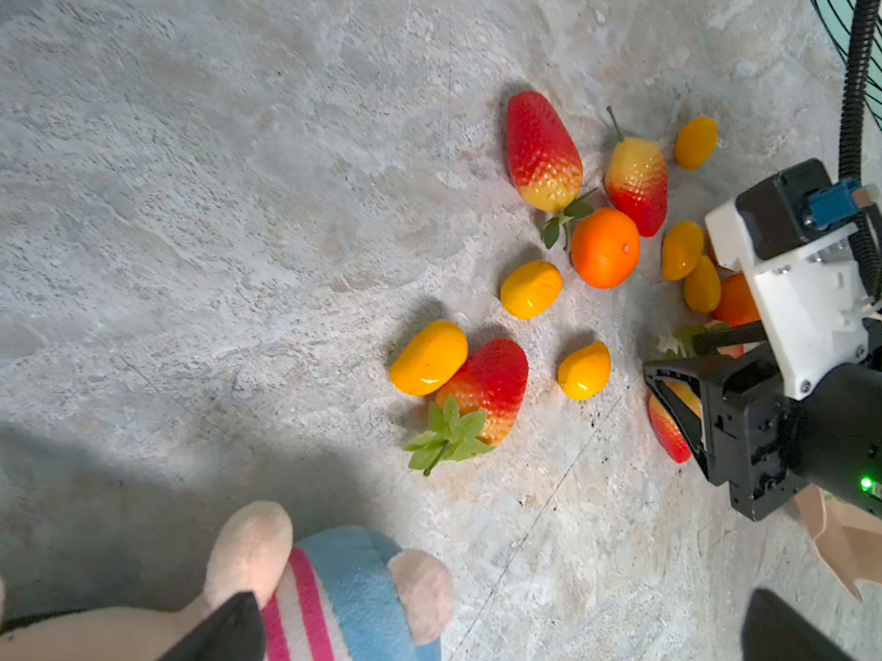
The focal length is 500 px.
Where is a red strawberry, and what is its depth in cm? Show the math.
Pixel: (547, 170)
Endpoints: (511, 98), (565, 207)
Size in pixels = sqrt((565 - 511)**2 + (207 - 98)**2) = 122 px
Physical size ~ 6.0 cm
Depth = focal length * physical size / size in pixels = 500 * 6.0 / 122 = 24.6 cm
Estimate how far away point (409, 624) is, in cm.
17.7
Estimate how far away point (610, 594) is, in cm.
32.9
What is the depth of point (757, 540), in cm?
43.4
